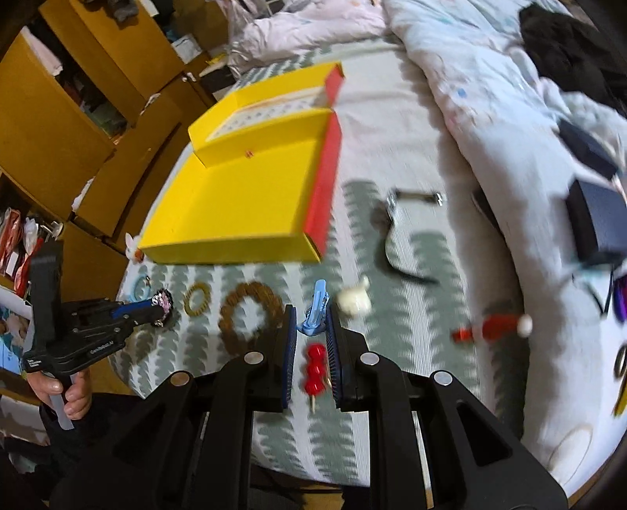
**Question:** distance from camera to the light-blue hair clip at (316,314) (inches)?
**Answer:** It's about 5.0 inches away.

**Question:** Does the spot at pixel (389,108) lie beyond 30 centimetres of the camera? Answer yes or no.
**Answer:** Yes

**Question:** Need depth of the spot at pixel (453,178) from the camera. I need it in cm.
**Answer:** Roughly 28.3 centimetres.

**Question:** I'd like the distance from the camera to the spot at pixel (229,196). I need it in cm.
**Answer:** About 40.2 centimetres from the camera.

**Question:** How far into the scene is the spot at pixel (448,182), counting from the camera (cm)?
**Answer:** That's 28.3 centimetres.

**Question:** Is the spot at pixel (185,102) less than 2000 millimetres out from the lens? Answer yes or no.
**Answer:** Yes

